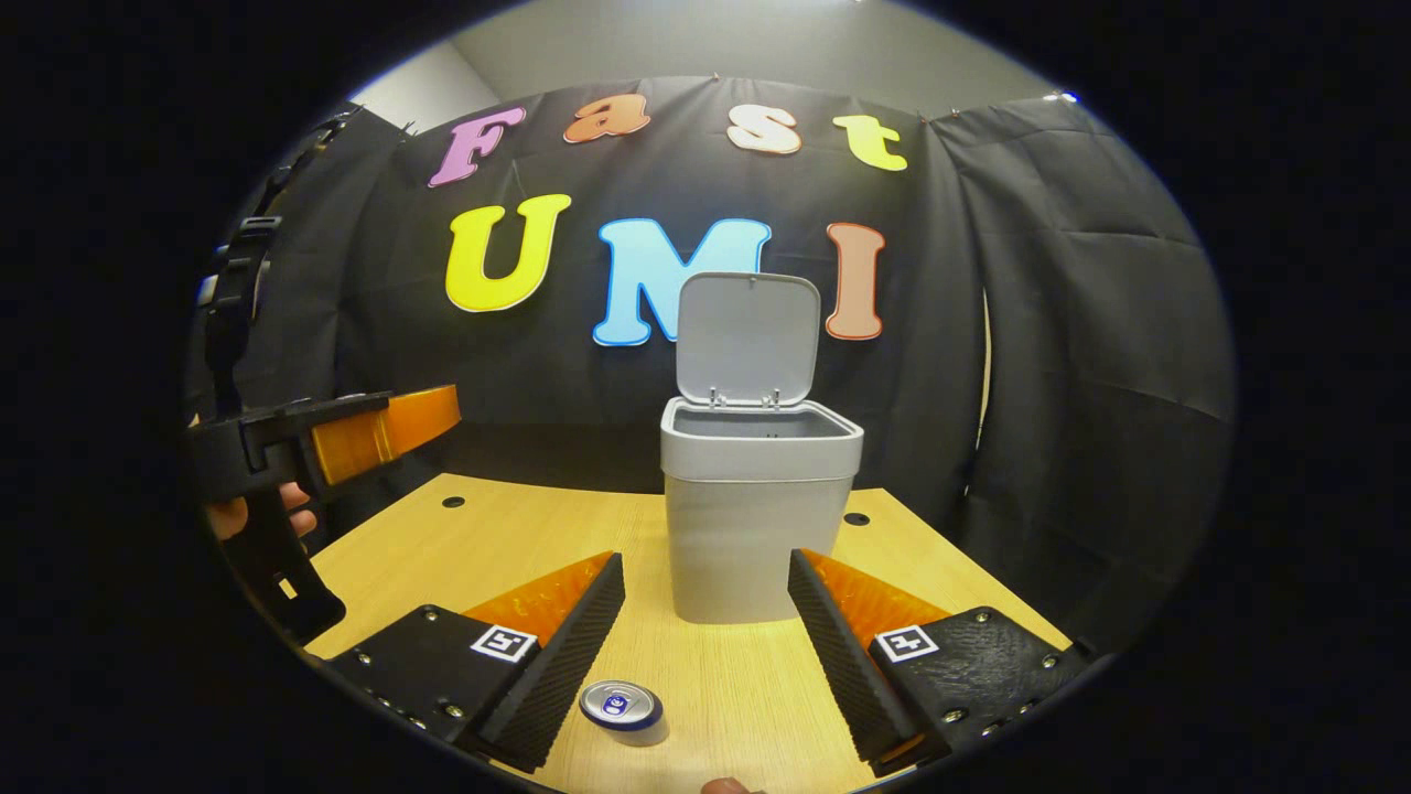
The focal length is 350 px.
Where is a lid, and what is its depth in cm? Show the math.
Pixel: (746, 315)
Edge pixels: (678, 335), (816, 343)
Apparent span = √((816 − 678)² + (343 − 335)²) = 138 px
Physical span ≈ 18.9 cm
Distance from the camera = focal length × physical span ÷ apparent span = 350 × 18.9 ÷ 138 = 47.9 cm
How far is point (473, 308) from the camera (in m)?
0.573
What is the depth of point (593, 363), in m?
0.644
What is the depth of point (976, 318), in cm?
66.5
